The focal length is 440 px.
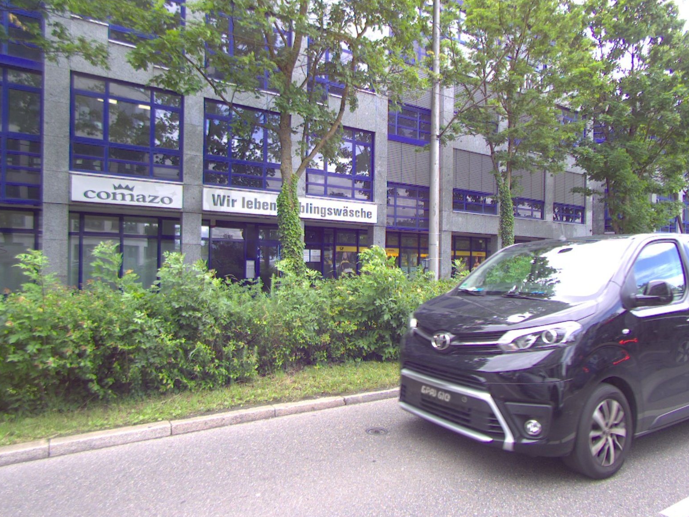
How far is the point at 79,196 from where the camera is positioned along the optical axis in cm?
1252

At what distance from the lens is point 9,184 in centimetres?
1223

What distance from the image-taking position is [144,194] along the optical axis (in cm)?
1343

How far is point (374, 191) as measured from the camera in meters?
18.1

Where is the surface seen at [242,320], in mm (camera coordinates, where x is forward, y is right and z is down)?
(5498, -1279, 743)

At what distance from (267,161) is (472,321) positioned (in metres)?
12.7

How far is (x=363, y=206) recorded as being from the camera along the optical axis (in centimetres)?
1758

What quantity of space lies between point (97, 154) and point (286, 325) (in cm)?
1042

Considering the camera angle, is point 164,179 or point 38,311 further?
point 164,179

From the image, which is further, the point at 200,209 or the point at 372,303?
the point at 200,209

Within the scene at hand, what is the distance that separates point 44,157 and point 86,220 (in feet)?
11.2

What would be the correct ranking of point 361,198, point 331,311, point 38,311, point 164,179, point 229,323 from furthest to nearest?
point 361,198
point 164,179
point 331,311
point 229,323
point 38,311

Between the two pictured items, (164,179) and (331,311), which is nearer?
(331,311)

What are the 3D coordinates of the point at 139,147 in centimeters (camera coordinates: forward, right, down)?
(1371, -642, -332)

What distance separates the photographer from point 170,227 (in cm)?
1684

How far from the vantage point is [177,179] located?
14.0 meters

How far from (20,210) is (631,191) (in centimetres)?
2353

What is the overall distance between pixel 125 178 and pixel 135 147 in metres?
1.16

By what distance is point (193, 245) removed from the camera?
14.4 metres

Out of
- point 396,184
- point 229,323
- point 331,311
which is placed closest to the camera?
point 229,323

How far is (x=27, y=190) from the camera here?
12.5 meters

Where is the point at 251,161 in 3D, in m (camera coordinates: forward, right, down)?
(15.47, -3.30, -3.26)

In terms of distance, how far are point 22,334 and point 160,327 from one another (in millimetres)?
1232
